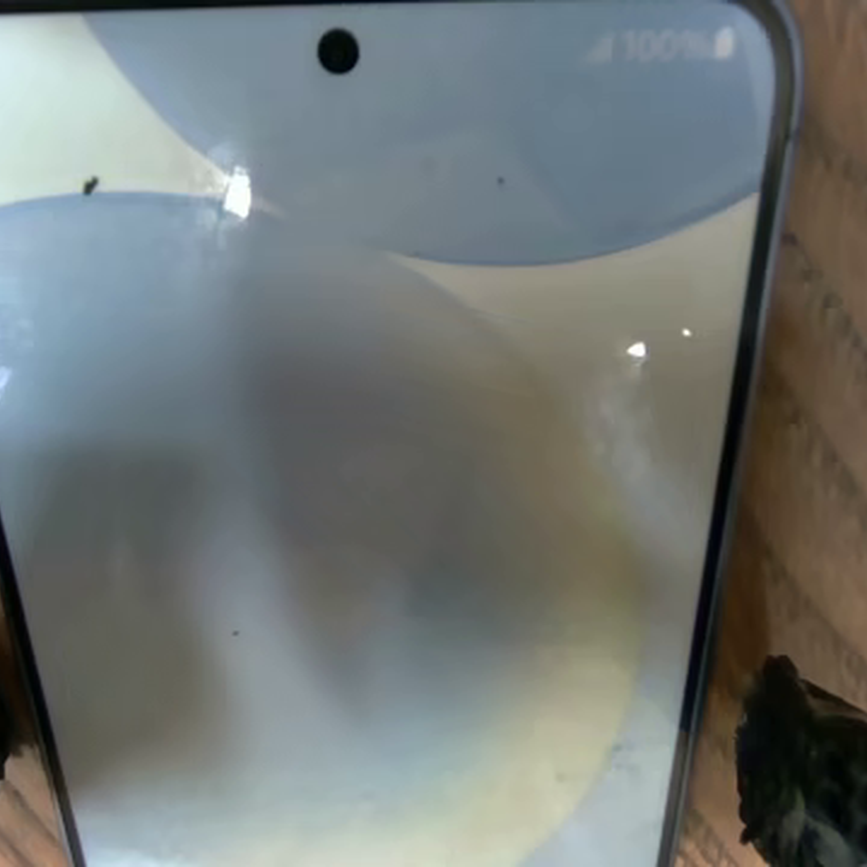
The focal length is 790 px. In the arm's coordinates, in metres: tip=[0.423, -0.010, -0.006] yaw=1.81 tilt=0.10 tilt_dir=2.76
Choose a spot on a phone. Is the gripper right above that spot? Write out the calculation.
Phone: pixel (345, 244)
Spot straight below the gripper: (374, 711)
Offset right in the image ~ -0.004 m
Offset up in the image ~ 0.056 m
Image right, in the arm's axes = (cos(yaw), sin(yaw)) = (cos(1.81), sin(1.81)) = (-0.237, 0.972)
Image up, in the arm's axes = (-sin(yaw), cos(yaw)) = (-0.972, -0.237)
Move = offset right * image right + offset up * image up = -0.004 * (-0.237, 0.972) + 0.056 * (-0.972, -0.237) = (-0.053, -0.017) m
Target = tip + move = (0.423, -0.010) + (-0.053, -0.017) = (0.370, -0.027) m
Distance to move = sqrt((-0.053)**2 + (-0.017)**2) = 0.056 m
Lined up (within 0.02 m)? 0.056 >= 0.02, so no
